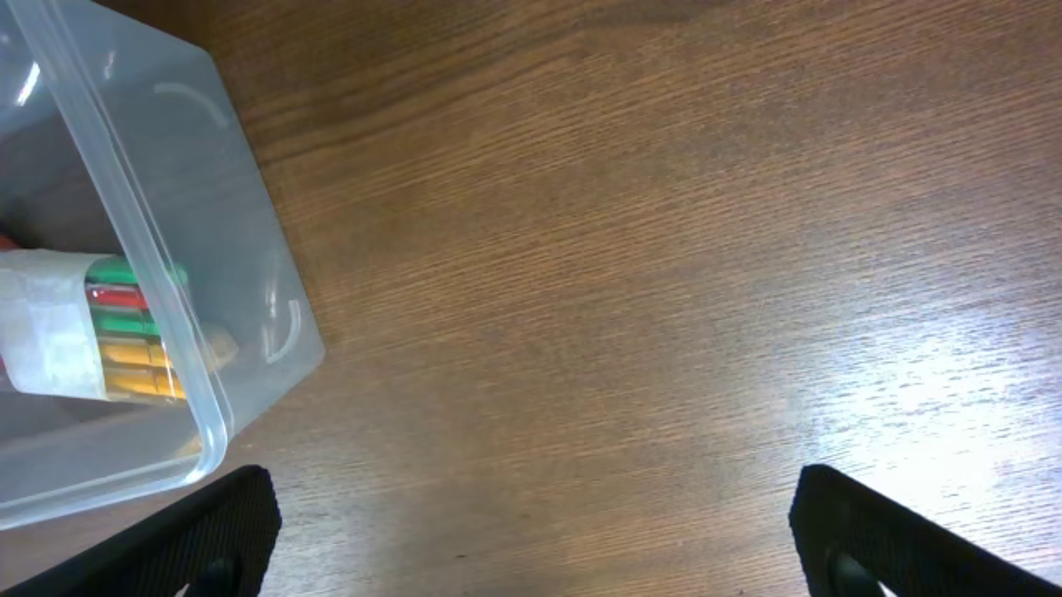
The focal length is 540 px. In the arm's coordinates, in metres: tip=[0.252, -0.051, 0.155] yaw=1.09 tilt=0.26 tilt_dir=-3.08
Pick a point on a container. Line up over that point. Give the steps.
Container: at (130, 179)
Where the gripper would land: (576, 299)
Gap right in the picture ≈ -0.142 m
Gap up in the picture ≈ 0.054 m
Picture right, in the arm's axes = (cos(yaw), sin(yaw)) = (cos(1.09), sin(1.09)) = (0.462, 0.887)
Picture up, in the arm's axes = (-sin(yaw), cos(yaw)) = (-0.887, 0.462)
Move = gap right × picture right + gap up × picture up = -0.142 × (0.462, 0.887) + 0.054 × (-0.887, 0.462) = (-0.114, -0.101) m
New position = tip + move = (0.252, -0.051) + (-0.114, -0.101) = (0.138, -0.152) m
Distance to move = √((-0.114)² + (-0.101)²) = 0.152 m
Lined up to begin with (within 0.02 m)? 0.152 ≥ 0.02, so no
